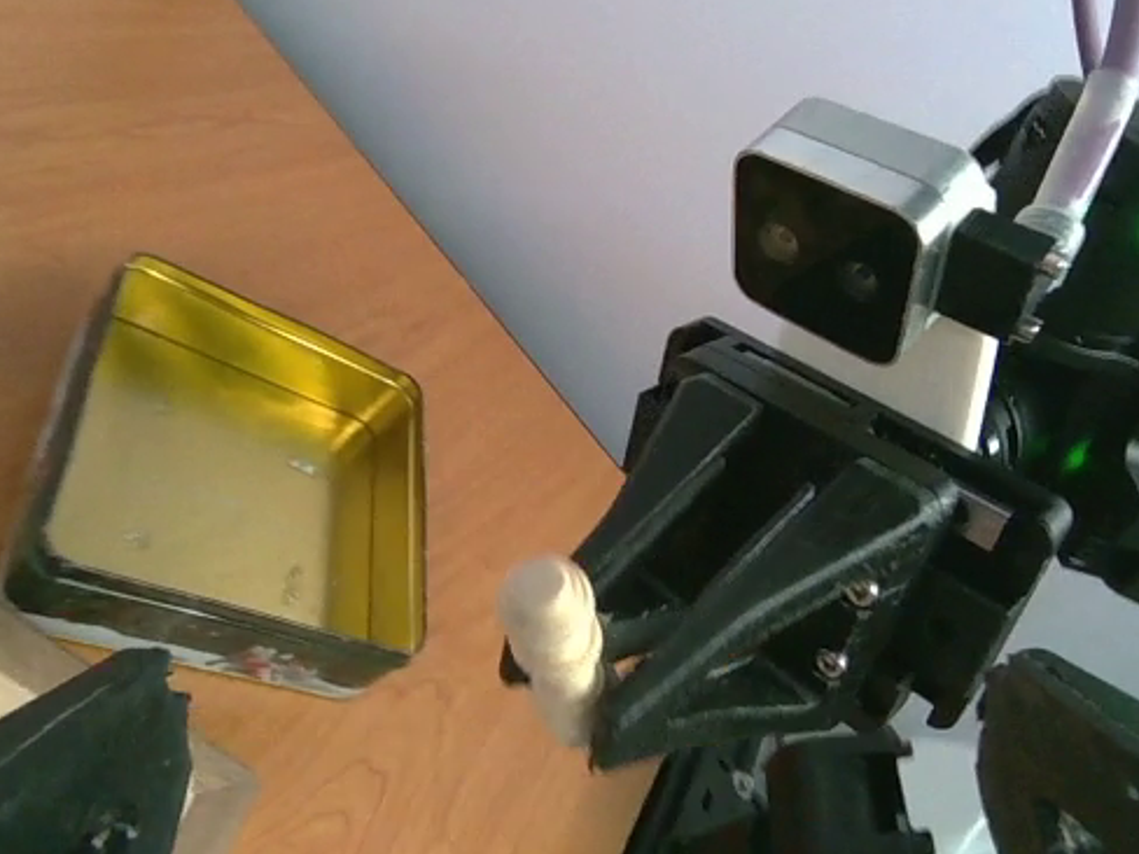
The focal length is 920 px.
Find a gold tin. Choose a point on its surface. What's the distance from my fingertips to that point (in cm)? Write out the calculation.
Where the fingertips would meet: at (584, 710), depth: about 9.5 cm
Gold tin: at (229, 502), depth: about 44.8 cm
Ahead = object depth - fingertip depth = 44.8 - 9.5 = 35.3 cm
Right of the fingertips: about -16.9 cm
Down from the fingertips: about 2.8 cm
Distance = sqrt(ahead^2 + right^2 + down^2) = sqrt(35.3^2 + (-16.9)^2 + 2.8^2) = 39.2 cm
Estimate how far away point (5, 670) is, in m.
0.314
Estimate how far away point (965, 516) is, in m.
0.198
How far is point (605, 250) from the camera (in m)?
0.744
